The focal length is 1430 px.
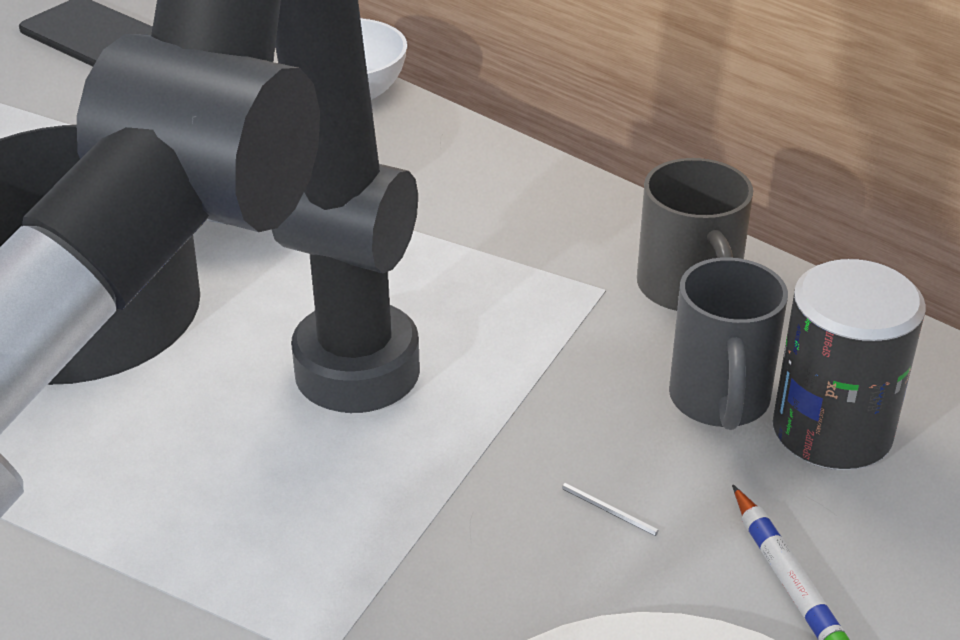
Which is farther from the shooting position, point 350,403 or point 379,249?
point 350,403

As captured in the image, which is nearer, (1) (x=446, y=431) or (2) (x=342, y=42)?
(2) (x=342, y=42)

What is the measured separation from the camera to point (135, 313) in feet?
3.001

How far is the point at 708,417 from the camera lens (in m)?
0.892

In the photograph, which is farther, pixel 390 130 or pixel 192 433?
pixel 390 130

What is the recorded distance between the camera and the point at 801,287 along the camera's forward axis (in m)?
0.826

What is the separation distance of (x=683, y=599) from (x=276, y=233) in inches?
12.41

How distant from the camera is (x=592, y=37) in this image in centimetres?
120.3

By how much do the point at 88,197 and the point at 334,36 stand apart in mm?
272

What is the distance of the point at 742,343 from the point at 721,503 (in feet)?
0.313

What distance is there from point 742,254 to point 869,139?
16.8 centimetres

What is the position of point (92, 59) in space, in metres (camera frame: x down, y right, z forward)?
(-0.229, -0.341, 1.253)

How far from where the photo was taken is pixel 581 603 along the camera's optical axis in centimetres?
78.4

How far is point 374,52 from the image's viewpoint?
123.8 centimetres

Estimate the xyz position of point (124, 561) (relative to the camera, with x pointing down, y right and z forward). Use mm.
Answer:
(137, -201, 807)

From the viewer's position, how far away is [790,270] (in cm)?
102.1

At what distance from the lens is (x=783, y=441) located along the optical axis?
0.873m
